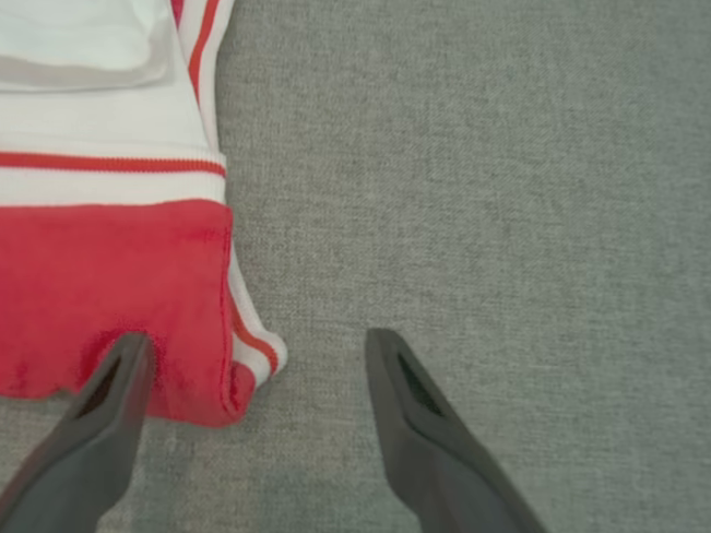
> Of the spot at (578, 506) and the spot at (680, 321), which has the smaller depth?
The spot at (578, 506).
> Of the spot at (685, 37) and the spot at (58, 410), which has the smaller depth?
The spot at (58, 410).
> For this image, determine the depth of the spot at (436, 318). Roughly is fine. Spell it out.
Fifteen centimetres.
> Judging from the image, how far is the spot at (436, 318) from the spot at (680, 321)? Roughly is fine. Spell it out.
Seven centimetres.
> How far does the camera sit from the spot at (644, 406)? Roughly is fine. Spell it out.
Fifteen centimetres.
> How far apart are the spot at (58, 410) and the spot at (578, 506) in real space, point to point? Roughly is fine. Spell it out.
Thirteen centimetres.
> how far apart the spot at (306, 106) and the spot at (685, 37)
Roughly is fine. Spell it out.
Fourteen centimetres.
